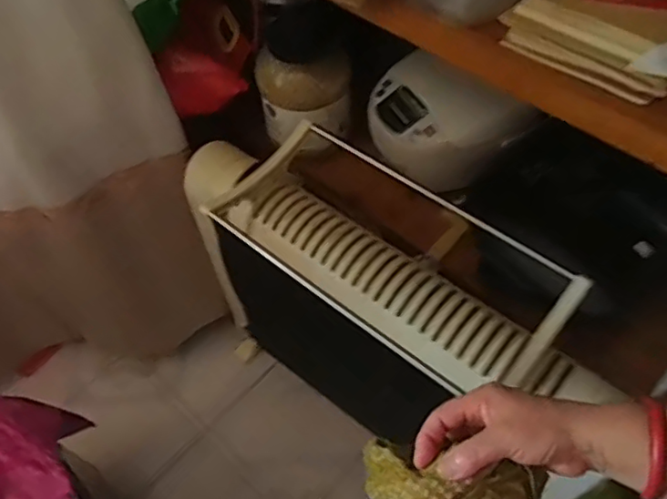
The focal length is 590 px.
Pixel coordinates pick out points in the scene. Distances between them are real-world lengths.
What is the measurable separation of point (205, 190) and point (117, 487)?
631mm

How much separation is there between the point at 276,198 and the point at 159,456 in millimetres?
660

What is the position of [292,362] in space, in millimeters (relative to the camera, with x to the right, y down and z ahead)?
(-90, 247, 1285)

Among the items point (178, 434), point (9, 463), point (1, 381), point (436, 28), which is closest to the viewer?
point (436, 28)

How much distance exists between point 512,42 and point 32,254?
2.851 ft

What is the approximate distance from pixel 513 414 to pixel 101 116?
2.434ft

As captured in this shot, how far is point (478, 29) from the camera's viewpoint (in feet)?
2.27

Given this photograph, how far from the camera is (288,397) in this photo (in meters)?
1.31

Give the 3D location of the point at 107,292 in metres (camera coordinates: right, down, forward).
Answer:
(-0.457, 0.087, 1.192)

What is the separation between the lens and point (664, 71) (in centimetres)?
57.9

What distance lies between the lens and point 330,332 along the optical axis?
1057mm

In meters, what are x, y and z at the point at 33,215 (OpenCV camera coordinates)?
(-0.499, -0.057, 0.981)

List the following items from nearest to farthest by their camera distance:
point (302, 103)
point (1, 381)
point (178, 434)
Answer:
1. point (302, 103)
2. point (178, 434)
3. point (1, 381)

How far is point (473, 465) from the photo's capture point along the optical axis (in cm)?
42.3

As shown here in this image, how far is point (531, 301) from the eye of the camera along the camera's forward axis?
87.3cm

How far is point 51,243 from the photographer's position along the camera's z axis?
41.16 inches

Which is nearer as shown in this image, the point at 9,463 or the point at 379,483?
the point at 379,483

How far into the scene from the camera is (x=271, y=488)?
1228 millimetres

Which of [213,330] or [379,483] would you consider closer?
[379,483]

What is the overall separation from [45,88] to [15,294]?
59.1cm

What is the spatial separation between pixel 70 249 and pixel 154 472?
18.89 inches

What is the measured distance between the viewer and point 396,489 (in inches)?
17.44

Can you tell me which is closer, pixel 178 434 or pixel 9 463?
pixel 9 463
